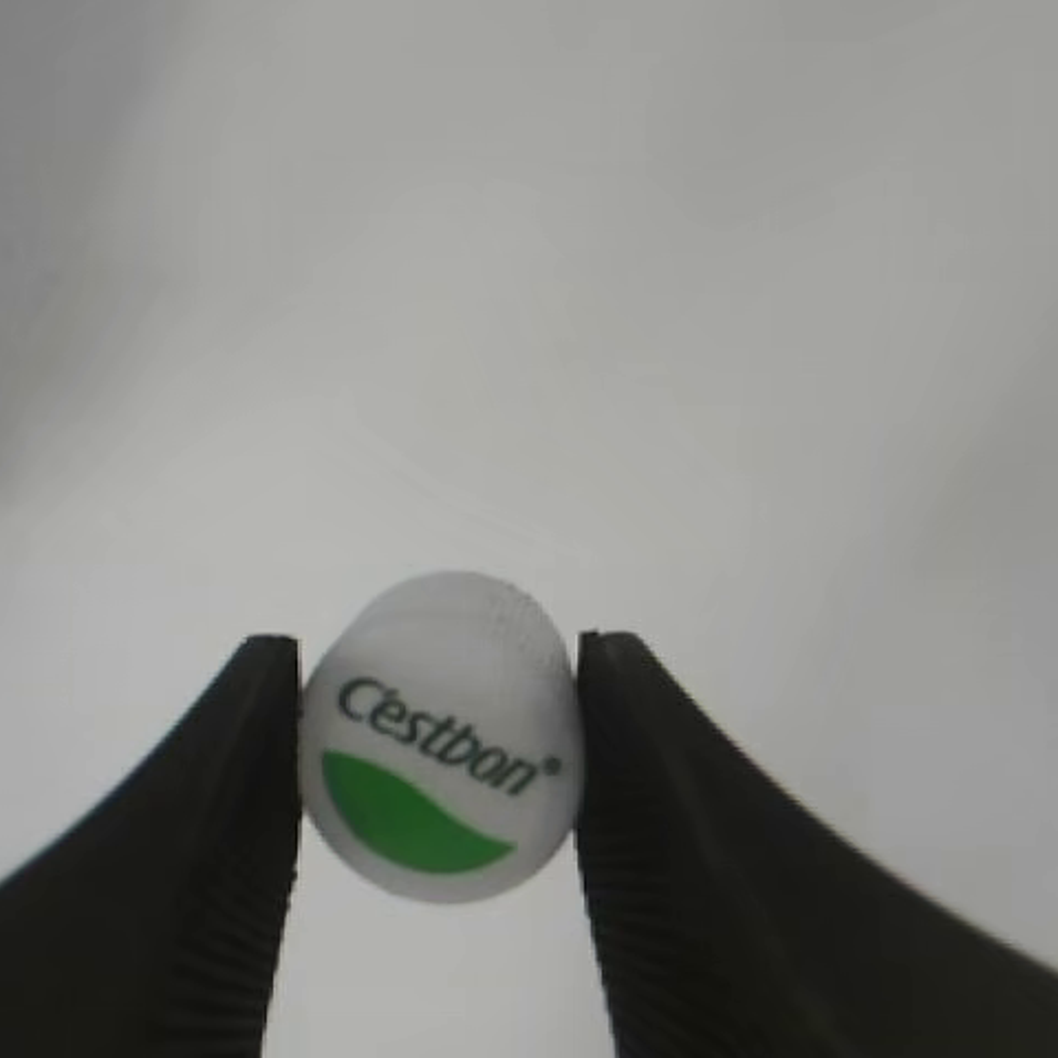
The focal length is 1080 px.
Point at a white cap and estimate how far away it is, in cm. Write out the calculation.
Pixel: (441, 763)
Endpoints: (440, 574), (440, 902)
Span in the image = 902 - 574 = 328 px
Physical span ≈ 3.3 cm
Distance = focal length × physical span / span in the image = 1080 × 3.3 / 328 = 10.9 cm
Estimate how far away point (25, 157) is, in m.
0.27
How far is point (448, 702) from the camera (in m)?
0.10
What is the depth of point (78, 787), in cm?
28.8
